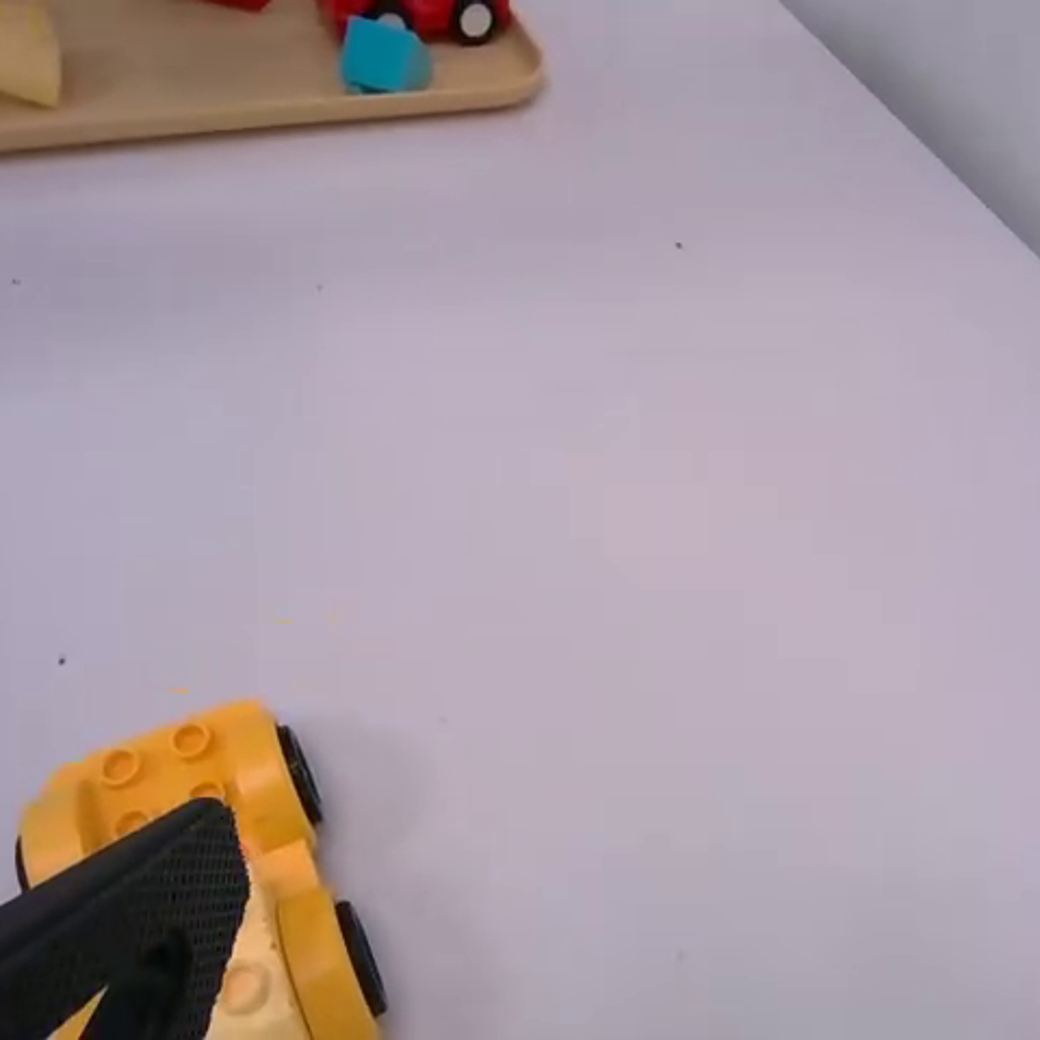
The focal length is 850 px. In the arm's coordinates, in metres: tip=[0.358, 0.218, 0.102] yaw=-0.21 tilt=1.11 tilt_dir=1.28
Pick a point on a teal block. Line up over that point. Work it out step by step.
Teal block: at (386, 57)
Going straight down, the gripper lands at: (565, 1019)
Offset right in the image ≈ -0.108 m
Offset up in the image ≈ 0.391 m
Image right, in the arm's axes = (cos(yaw), sin(yaw)) = (cos(-0.21), sin(-0.21)) = (0.978, -0.208)
Image up, in the arm's axes = (-sin(yaw), cos(yaw)) = (0.208, 0.978)
Move = offset right × image right + offset up × image up = -0.108 × (0.978, -0.208) + 0.391 × (0.208, 0.978) = (-0.024, 0.405) m
Goal = tip + move = (0.358, 0.218) + (-0.024, 0.405) = (0.334, 0.623) m
Length of the move = √((-0.024)² + 0.405²) = 0.406 m
Lined up before the move (within 0.02 m)? 0.406 ≥ 0.02, so no
